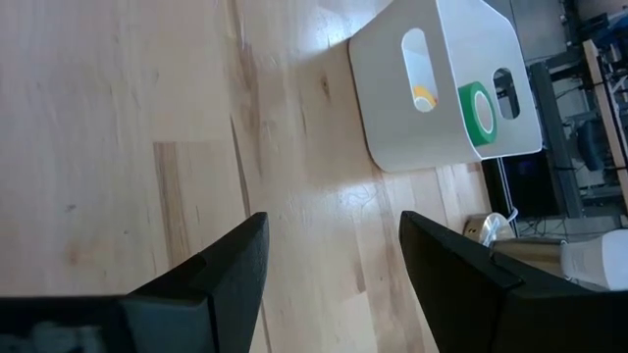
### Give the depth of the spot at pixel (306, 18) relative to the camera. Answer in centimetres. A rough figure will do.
24 centimetres

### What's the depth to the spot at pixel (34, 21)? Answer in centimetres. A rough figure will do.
13 centimetres

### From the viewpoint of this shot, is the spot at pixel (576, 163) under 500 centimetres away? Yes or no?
yes

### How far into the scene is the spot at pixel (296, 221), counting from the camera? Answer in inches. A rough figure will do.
8 inches

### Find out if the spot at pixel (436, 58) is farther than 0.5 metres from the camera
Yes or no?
no

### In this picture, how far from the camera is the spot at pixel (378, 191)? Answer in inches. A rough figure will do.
10 inches

